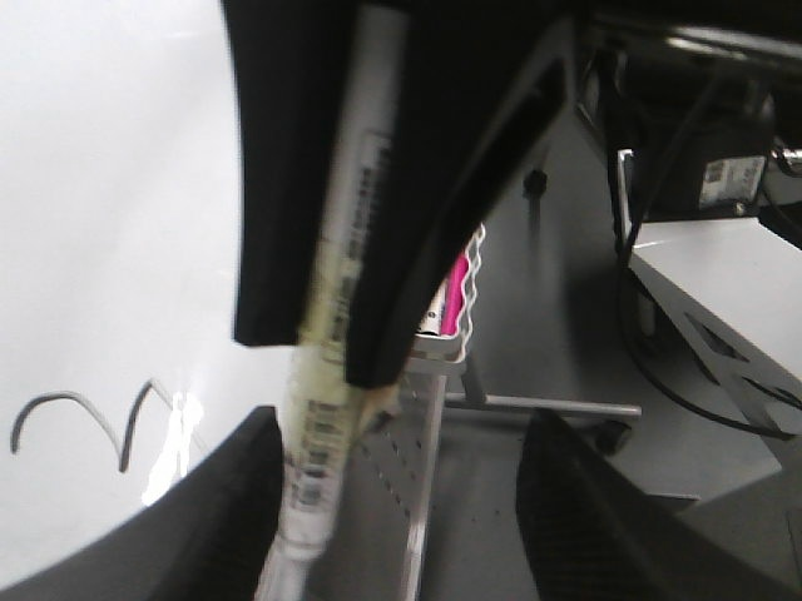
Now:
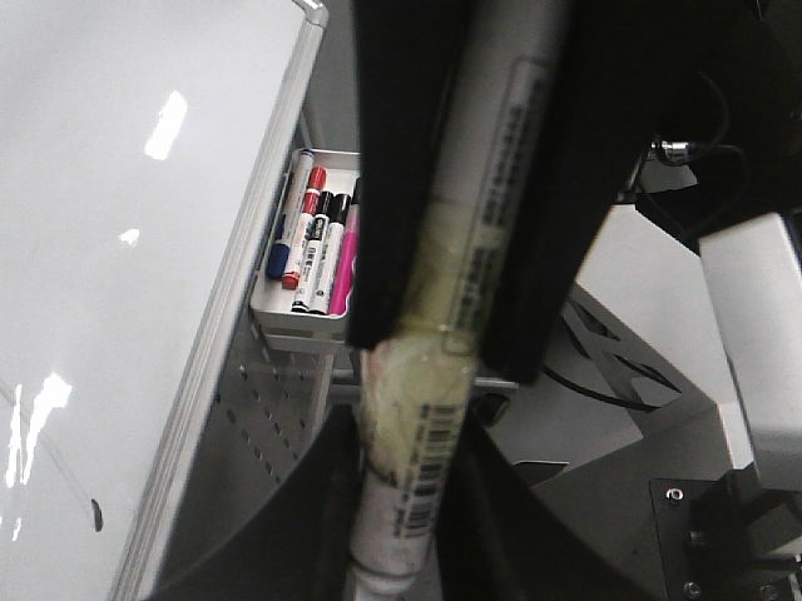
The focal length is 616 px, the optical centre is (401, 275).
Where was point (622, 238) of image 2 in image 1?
[746, 254]
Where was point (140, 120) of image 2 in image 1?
hidden
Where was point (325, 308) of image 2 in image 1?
[437, 329]
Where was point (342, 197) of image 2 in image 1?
hidden
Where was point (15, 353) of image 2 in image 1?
[174, 366]
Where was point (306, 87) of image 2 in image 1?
hidden
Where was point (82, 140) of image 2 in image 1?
[225, 182]
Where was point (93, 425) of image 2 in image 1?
hidden
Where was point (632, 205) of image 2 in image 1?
[754, 219]
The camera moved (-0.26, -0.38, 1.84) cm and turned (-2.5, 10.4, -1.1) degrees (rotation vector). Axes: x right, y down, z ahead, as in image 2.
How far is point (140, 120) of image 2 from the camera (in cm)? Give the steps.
Match in image 1: hidden, so can't triangulate
Depth by eye ≈ 35.9 cm
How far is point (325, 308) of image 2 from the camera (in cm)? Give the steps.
Match in image 1: (437, 329)
Lens distortion: small
With the camera's turn undone = (437, 329) rotated by (2.5, -10.4, 1.1) degrees = (324, 302)
Shift in y = 302 - 308 = -6 px, too small to triangulate
Depth by eye ≈ 53.2 cm
